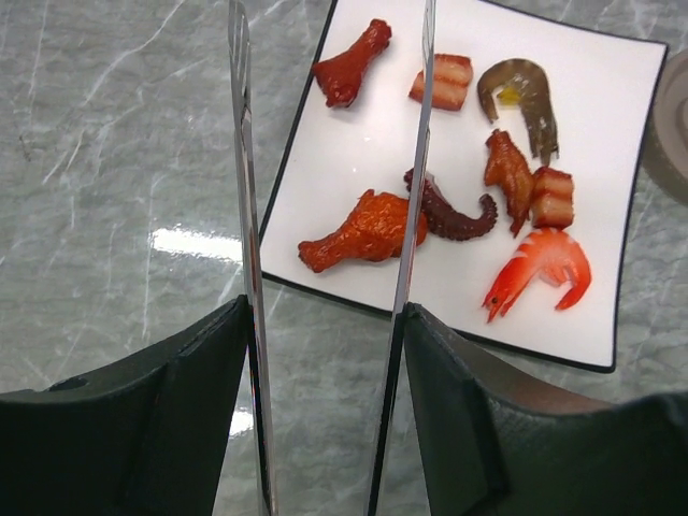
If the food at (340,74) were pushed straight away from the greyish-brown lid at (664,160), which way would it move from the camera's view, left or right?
left
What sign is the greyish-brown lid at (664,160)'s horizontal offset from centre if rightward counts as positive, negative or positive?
positive
